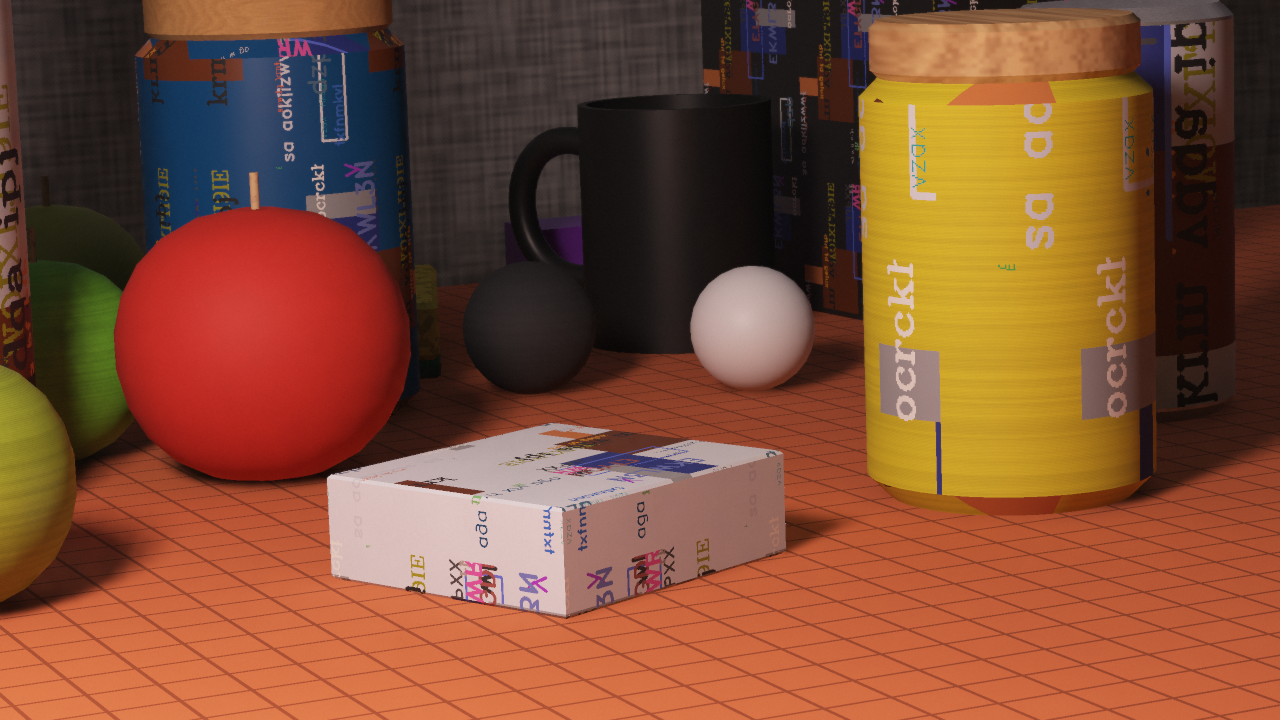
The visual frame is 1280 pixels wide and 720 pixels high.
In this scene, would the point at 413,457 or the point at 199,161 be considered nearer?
the point at 413,457

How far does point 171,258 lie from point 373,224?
4.31 inches

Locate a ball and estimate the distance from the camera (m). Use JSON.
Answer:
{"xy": [752, 328], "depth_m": 1.000}

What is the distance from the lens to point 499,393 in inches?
40.68

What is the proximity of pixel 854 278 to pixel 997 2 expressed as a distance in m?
0.117

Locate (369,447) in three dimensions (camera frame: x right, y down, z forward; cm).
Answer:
(-8.0, 2.6, 94.7)

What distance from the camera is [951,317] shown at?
0.812 metres

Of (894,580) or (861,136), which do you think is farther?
(861,136)

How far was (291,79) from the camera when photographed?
3.130 feet

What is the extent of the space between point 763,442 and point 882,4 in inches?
9.81

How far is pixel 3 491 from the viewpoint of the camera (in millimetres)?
728

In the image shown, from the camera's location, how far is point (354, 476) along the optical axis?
769mm

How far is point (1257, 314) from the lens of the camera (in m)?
1.143

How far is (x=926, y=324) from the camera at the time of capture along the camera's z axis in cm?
81.6

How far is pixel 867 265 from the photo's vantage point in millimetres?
836

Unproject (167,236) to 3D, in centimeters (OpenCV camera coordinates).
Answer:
(-13.2, -3.4, 89.2)

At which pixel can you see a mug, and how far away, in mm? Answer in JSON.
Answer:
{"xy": [656, 207], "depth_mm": 1093}

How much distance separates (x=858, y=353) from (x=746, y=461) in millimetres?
320

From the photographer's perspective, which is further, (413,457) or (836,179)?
(836,179)
